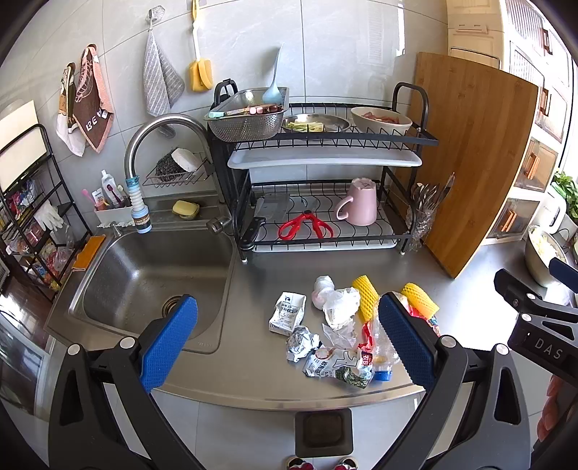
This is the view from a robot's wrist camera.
Please tell me the depth of pixel column 390, row 227 as seen from the camera. [centimeters] -> 53.4 centimeters
What is the true 3D distance from pixel column 125, row 261 to pixel column 200, row 188? [centimeters] -> 43.0 centimeters
What is the direct line distance between pixel column 477, row 224 and pixel column 188, row 122? [centimeters] -> 65.6 centimeters
Estimate the distance from the camera to pixel column 314, row 297. [centimeters] -> 41.4 centimeters
